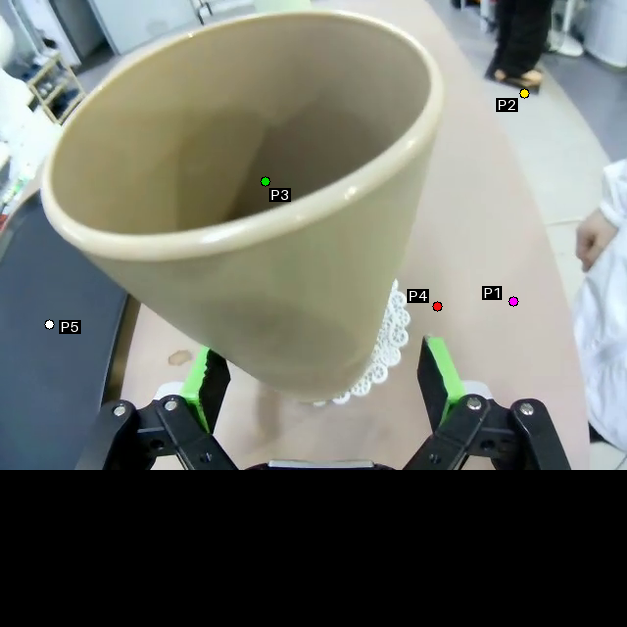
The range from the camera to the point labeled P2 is one hundred sixty-one centimetres.
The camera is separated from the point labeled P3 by thirteen centimetres.
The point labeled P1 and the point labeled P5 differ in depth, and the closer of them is the point labeled P1.
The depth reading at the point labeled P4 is nineteen centimetres.
